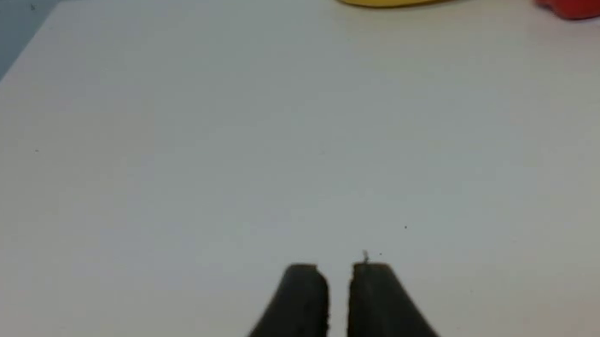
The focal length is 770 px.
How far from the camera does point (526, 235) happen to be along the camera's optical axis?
0.325 meters

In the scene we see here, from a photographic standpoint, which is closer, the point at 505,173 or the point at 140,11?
the point at 505,173

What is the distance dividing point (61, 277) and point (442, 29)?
10.27 inches

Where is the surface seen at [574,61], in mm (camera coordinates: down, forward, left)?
(-59, 414, -149)

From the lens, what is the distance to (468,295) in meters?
0.306

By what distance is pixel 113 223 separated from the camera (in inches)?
14.89

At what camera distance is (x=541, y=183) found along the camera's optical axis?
0.347 metres

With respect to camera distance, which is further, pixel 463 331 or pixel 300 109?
pixel 300 109

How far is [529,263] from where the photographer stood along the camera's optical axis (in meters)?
0.313

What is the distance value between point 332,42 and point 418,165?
5.31 inches

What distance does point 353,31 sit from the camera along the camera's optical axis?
48.2 centimetres

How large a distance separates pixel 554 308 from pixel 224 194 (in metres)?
0.165

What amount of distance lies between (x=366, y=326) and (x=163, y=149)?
1.097 feet

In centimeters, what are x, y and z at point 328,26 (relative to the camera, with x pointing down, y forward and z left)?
(-9.2, 49.2, -1.8)

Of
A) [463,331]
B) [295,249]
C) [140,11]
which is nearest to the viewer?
[463,331]

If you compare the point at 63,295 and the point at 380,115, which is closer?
the point at 63,295

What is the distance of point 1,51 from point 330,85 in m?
0.329

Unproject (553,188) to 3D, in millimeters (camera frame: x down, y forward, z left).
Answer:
(9, 343, -113)

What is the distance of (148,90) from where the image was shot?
0.470m

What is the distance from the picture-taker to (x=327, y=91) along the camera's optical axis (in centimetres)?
43.5

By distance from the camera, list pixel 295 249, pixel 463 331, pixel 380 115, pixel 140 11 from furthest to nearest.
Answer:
pixel 140 11, pixel 380 115, pixel 295 249, pixel 463 331

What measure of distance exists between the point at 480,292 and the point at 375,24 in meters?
0.227

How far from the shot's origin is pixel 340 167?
38.1 centimetres
